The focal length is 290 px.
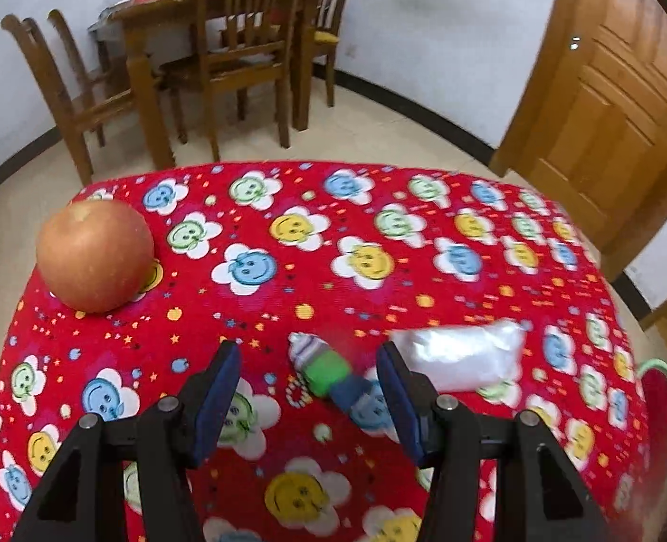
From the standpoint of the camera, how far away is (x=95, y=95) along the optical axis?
3.156 ft

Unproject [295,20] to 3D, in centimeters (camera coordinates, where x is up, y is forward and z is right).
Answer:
(103.2, 86.8, -13.3)

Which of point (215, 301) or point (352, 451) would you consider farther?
point (215, 301)

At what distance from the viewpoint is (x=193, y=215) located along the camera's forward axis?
0.620 feet

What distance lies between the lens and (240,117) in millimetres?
1329

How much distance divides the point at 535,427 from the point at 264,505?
0.367 ft

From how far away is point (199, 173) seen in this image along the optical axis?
0.698ft

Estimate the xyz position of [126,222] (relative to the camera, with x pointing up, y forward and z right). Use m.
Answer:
(0.027, 0.128, -0.112)

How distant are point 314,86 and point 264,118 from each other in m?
0.626

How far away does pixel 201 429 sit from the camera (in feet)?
0.222

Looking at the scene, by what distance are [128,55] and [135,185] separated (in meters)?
0.774

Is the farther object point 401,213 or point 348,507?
point 401,213

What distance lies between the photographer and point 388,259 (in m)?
0.186

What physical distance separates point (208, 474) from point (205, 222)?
0.158 m

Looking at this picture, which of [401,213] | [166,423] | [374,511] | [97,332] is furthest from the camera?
[401,213]

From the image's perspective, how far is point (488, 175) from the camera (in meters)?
1.345

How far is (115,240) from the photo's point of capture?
0.120 metres
